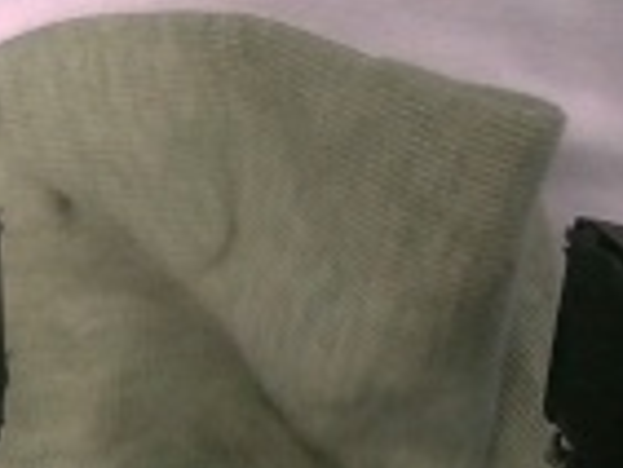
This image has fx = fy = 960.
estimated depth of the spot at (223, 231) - 118 mm
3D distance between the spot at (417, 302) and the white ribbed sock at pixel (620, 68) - 45 mm
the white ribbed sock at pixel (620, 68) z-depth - 126 mm
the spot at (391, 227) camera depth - 102 mm
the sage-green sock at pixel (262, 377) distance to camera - 116 mm
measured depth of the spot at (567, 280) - 97 mm
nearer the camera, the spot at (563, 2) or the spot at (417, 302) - the spot at (417, 302)
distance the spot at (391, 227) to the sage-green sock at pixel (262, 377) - 27 mm
